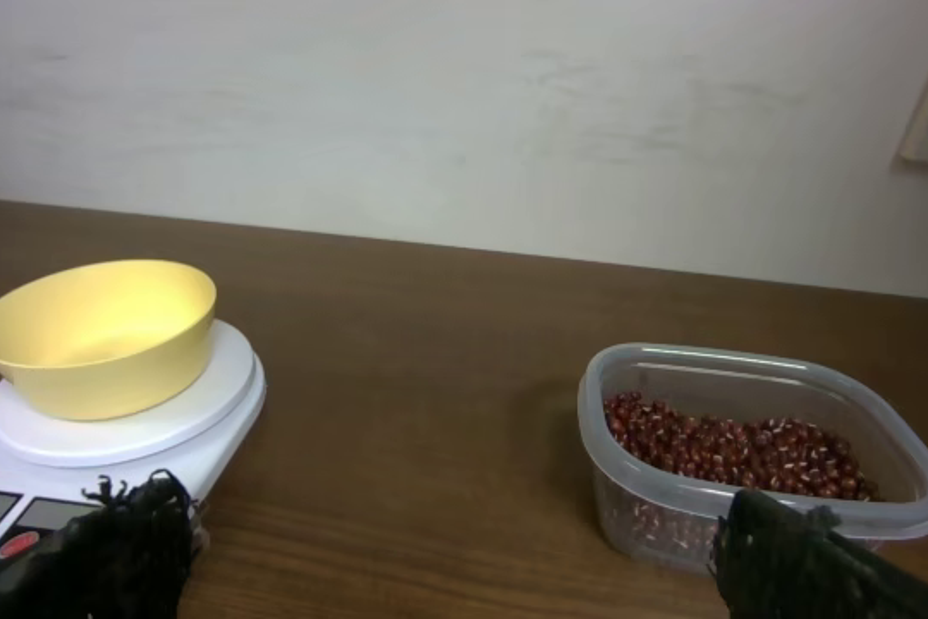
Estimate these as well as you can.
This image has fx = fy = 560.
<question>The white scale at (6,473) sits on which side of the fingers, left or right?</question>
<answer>left</answer>
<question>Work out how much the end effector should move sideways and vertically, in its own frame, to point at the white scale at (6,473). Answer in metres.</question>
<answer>0.24 m to the left and 0.13 m down</answer>
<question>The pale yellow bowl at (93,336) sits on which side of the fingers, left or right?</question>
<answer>left</answer>
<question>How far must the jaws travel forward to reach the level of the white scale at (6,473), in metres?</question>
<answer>0.15 m</answer>
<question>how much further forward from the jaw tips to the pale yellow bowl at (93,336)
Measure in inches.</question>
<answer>10 in</answer>
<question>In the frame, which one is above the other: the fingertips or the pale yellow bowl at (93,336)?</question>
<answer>the pale yellow bowl at (93,336)</answer>
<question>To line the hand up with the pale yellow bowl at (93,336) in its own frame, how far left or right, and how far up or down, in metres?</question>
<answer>0.24 m to the left and 0.09 m down</answer>
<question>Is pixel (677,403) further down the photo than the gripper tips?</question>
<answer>no</answer>
